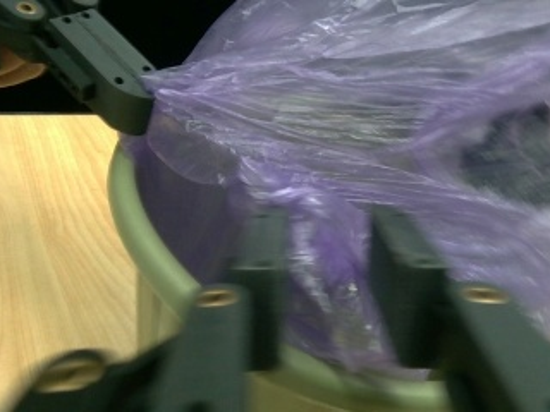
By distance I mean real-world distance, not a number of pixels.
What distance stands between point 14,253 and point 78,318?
3.46 inches

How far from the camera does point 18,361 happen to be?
0.879 feet

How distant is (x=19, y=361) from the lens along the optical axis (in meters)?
0.268

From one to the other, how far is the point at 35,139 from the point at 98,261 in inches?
8.00

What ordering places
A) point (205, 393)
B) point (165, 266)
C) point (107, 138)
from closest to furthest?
point (205, 393) < point (165, 266) < point (107, 138)

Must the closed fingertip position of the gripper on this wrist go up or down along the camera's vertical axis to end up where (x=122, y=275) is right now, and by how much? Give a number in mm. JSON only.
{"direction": "down", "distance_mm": 57}

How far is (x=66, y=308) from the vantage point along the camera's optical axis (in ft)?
1.008

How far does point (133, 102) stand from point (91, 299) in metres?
0.245

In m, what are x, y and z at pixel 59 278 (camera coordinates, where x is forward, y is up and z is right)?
(0.324, -0.062, -0.182)

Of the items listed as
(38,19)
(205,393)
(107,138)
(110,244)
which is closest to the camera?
(205,393)

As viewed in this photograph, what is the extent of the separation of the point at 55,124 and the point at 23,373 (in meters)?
0.330

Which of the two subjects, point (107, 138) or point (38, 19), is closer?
point (38, 19)

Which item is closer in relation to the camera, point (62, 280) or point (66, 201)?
point (62, 280)

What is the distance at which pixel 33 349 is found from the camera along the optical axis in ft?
0.907

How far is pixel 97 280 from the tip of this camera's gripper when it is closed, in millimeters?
286

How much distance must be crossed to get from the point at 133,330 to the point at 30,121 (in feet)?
1.070

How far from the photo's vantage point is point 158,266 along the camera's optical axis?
0.097m

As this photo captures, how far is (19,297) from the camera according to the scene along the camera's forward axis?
303 mm

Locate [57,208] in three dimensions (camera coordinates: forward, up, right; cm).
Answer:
(38.2, -0.3, -21.6)

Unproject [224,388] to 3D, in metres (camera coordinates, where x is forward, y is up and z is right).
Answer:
(0.047, -0.023, -0.006)

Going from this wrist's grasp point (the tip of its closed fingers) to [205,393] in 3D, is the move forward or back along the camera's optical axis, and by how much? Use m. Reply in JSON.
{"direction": "back", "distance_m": 0.065}

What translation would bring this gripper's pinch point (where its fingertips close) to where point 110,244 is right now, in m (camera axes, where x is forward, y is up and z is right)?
(0.257, -0.031, -0.173)

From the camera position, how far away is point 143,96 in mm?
128

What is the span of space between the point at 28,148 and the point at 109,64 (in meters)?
0.381

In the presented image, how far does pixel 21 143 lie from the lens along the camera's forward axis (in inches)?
17.33

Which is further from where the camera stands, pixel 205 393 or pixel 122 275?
pixel 122 275

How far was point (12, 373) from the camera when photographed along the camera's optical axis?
0.856 ft
